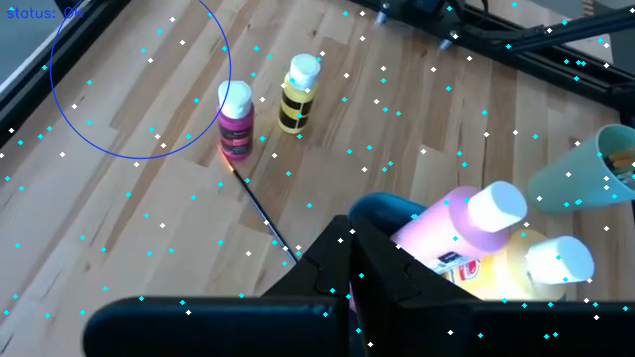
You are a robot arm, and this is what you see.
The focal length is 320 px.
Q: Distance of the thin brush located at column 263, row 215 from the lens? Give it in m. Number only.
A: 0.330
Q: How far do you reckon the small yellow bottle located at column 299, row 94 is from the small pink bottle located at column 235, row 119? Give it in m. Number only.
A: 0.068
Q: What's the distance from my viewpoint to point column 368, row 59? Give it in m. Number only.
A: 0.448
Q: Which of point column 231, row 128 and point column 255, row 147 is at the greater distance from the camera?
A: point column 255, row 147
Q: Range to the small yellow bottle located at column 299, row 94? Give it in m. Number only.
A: 0.312
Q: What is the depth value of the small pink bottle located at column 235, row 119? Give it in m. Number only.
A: 0.282
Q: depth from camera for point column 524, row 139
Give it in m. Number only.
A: 0.448
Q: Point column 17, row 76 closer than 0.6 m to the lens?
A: yep
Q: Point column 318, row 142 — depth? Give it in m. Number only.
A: 0.380
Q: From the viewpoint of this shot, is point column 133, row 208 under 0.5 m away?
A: yep
